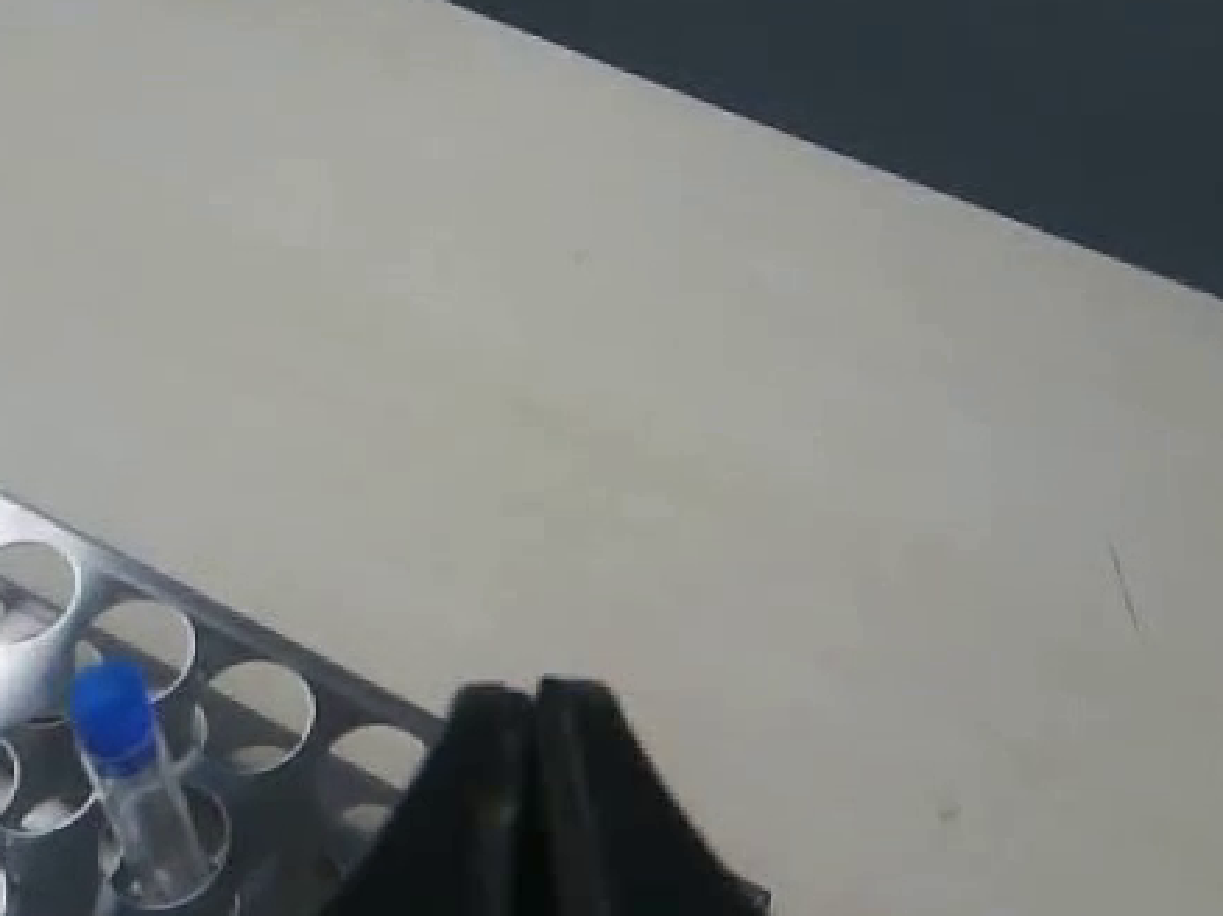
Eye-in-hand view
narrower than 0.9 inches, the blue cap @ x=113, y=707? Answer: yes
Whats the length of the blue cap @ x=113, y=707
I need it in inches. Just the number. Answer: 0.7
